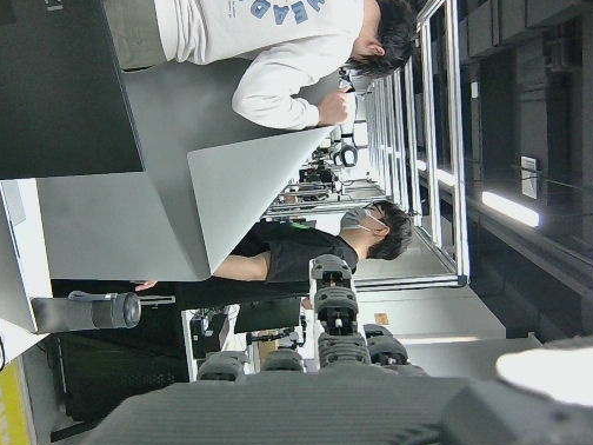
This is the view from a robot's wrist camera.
Estimate the distance between the camera and the spot at pixel <126, 227>.
A: 6252 millimeters B: 3038 millimeters C: 1476 millimeters
-> C
Do you think the spot at pixel <201, 110> or the spot at pixel <250, 391> is closer to the camera?
A: the spot at pixel <250, 391> B: the spot at pixel <201, 110>
-> A
In terms of depth, which comes first from the camera: the spot at pixel <251, 73> or the spot at pixel <330, 439>?
A: the spot at pixel <251, 73> B: the spot at pixel <330, 439>
-> B
Less than 3000 millimeters between the lens and the spot at pixel <302, 14>?
A: Yes B: No
-> A
